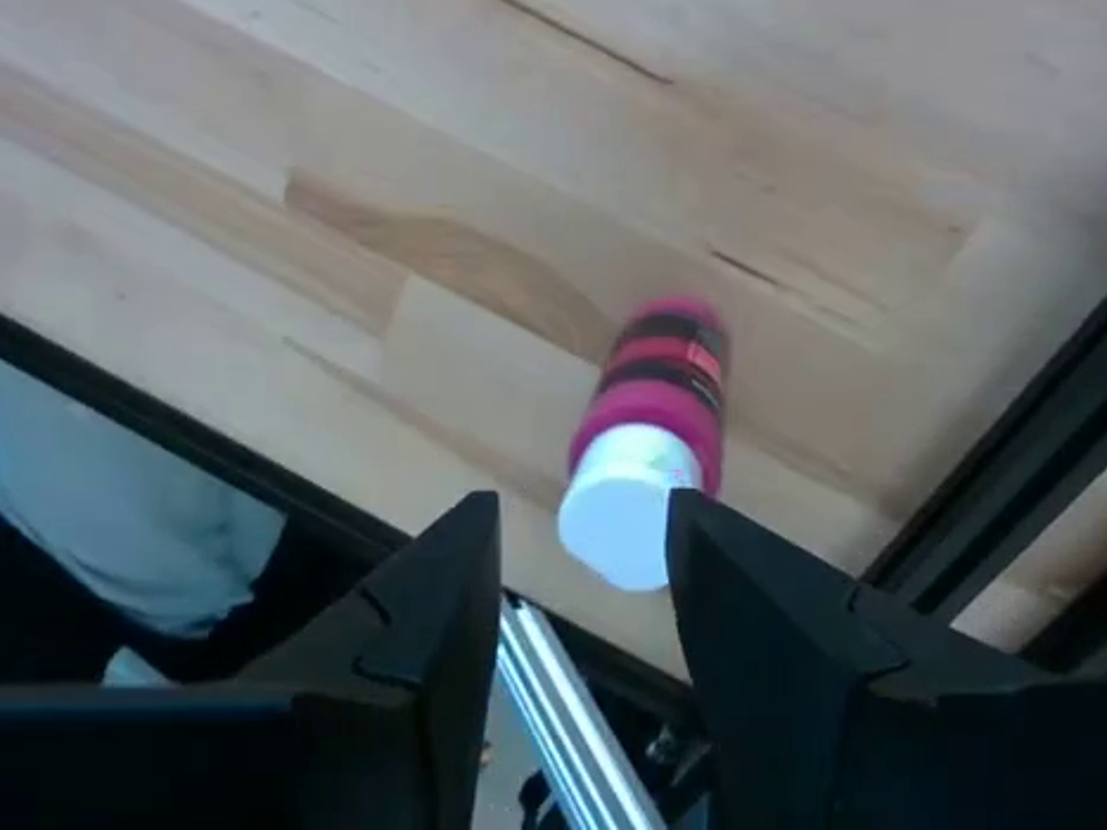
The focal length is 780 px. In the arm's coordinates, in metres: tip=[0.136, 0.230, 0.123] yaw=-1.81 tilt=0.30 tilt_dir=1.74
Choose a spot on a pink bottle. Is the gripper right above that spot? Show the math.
Pink bottle: pixel (643, 439)
Going straight down, the gripper lands at: (690, 261)
Error right in the picture ~ 0.000 m
Error up in the picture ~ -0.012 m
Picture right, in the arm's axes = (cos(yaw), sin(yaw)) = (cos(-1.81), sin(-1.81)) = (-0.237, -0.972)
Picture up, in the arm's axes = (-sin(yaw), cos(yaw)) = (0.972, -0.237)
Move = error right * picture right + error up * picture up = 0.000 * (-0.237, -0.972) + (-0.012) * (0.972, -0.237) = (-0.012, 0.003) m
Target = tip + move = (0.136, 0.230) + (-0.012, 0.003) = (0.124, 0.233) m
Length of the move = sqrt((-0.012)**2 + 0.003**2) = 0.012 m
Lined up (within 0.02 m)? 0.012 < 0.02, so yes
